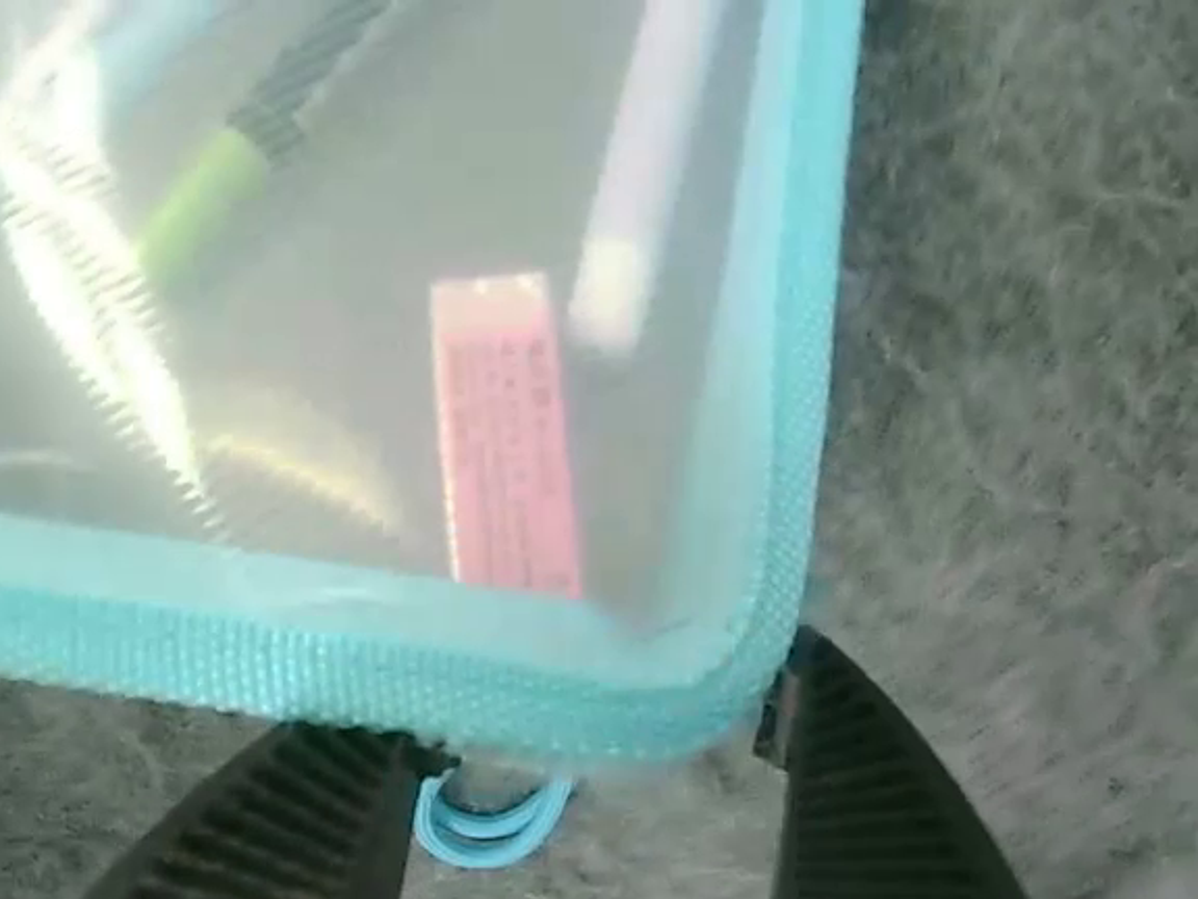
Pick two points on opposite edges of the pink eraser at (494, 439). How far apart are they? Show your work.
True size ≈ 2.3 cm
Endpoints: (439, 445), (563, 432)
Apparent size = √((563 − 439)² + (445 − 432)²) = 125 px
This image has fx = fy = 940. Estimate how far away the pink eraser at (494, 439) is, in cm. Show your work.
Depth = focal length × true size / apparent size = 940 × 2.3 / 125 = 17.3 cm
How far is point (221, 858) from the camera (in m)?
0.09
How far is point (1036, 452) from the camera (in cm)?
20.8
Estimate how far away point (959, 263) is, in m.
0.20
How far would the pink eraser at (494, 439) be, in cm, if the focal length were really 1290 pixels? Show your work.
Depth = focal length × true size / apparent size = 1290 × 2.3 / 125 = 23.7 cm
